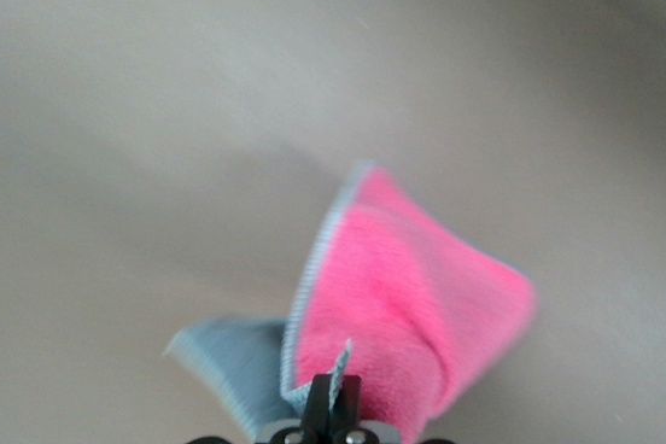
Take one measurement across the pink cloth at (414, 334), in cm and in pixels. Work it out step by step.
Real size ~ 9.1 cm
Opposite edges: (320, 262), (475, 380)
Size in pixels = sqrt((475 - 320)**2 + (380 - 262)**2) = 195 px
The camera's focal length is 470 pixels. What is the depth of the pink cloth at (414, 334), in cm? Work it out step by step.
Depth = focal length * real size / size in pixels = 470 * 9.1 / 195 = 21.9 cm
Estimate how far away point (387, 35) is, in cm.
37.0
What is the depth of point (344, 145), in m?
0.38
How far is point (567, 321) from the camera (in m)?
0.37
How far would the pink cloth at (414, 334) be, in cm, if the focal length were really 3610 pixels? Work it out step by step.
Depth = focal length * real size / size in pixels = 3610 * 9.1 / 195 = 168.5 cm
